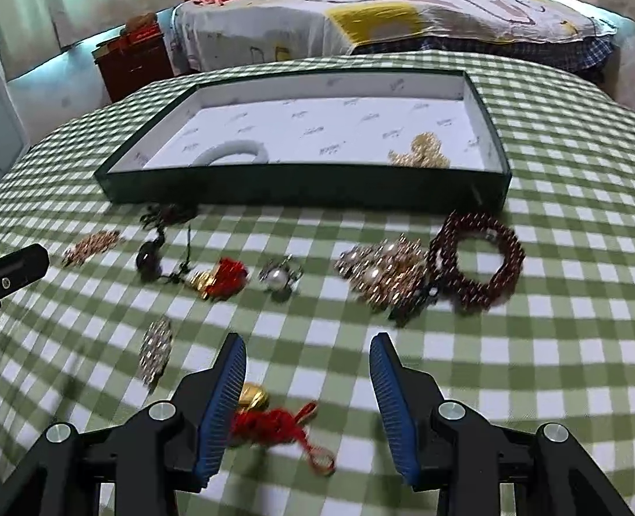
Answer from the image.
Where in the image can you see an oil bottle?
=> Not in this picture.
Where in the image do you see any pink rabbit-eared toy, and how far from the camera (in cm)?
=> Not in the image.
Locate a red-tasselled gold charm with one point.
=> <275, 420>
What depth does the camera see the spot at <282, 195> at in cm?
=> 24.5
